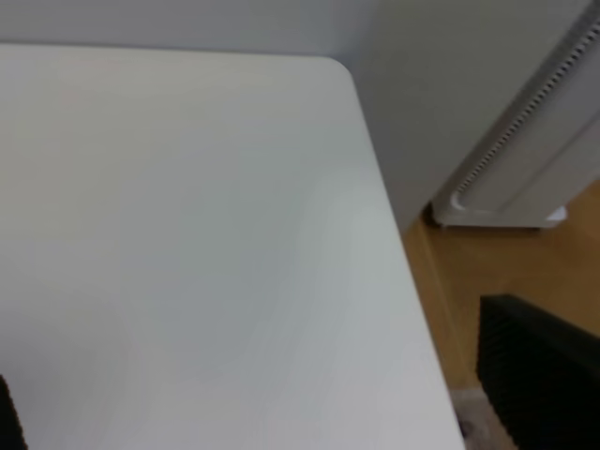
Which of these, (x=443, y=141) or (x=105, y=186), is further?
(x=443, y=141)

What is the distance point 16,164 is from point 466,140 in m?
0.57

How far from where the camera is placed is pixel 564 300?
117.7 cm

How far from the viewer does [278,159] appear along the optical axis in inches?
20.43

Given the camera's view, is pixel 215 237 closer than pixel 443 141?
Yes

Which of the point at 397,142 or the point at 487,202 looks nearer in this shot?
the point at 397,142

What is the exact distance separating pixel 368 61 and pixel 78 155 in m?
0.33

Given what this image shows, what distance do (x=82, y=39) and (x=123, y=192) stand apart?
0.17 metres

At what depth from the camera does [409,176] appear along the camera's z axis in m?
0.86

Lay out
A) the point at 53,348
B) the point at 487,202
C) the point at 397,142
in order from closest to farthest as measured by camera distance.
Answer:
the point at 53,348, the point at 397,142, the point at 487,202

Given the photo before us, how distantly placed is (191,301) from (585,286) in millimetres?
1031

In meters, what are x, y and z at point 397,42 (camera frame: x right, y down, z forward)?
(0.106, -0.198, 0.607)

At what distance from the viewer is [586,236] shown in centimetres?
126.4

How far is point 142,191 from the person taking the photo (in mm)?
479

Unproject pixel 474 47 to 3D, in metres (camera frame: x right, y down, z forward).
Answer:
(0.195, -0.200, 0.629)

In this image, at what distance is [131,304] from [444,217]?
2.645 feet

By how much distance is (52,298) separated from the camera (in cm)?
42.3

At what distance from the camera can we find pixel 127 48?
0.56 meters

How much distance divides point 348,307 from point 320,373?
0.199ft

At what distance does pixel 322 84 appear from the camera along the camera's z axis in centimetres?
57.1

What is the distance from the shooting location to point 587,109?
0.87 m

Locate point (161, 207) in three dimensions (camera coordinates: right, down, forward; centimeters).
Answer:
(-11.5, -1.7, 47.5)

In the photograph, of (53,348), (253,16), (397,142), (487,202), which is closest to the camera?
(53,348)
